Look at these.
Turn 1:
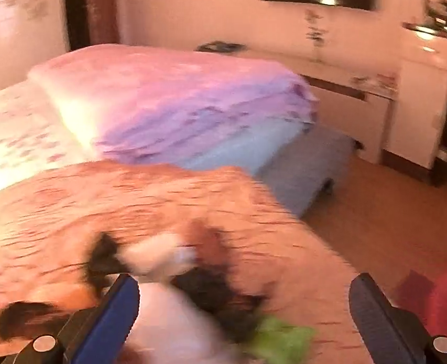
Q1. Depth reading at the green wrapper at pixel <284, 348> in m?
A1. 0.21

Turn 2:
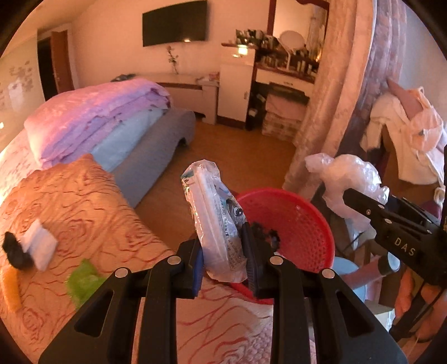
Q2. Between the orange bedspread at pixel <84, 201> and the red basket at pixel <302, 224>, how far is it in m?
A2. 0.40

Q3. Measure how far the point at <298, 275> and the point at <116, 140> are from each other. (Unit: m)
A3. 0.90

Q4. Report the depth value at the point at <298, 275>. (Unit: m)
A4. 0.06

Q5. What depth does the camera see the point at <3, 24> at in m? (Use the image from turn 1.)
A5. 2.59

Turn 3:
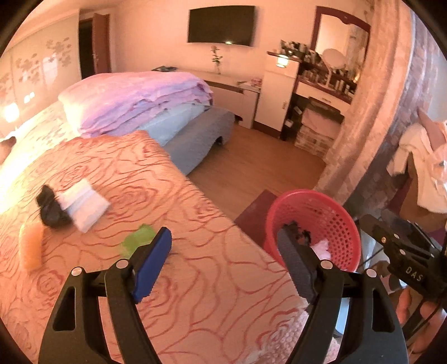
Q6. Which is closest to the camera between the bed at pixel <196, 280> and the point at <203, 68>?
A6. bed at pixel <196, 280>

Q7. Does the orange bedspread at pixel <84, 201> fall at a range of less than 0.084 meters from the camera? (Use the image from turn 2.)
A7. No.

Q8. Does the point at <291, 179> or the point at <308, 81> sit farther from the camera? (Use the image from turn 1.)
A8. point at <308, 81>

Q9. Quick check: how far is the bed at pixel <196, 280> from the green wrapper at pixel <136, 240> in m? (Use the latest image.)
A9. 0.07

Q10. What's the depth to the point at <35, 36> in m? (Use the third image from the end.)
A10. 2.89

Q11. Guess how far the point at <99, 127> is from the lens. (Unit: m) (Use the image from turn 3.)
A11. 0.55

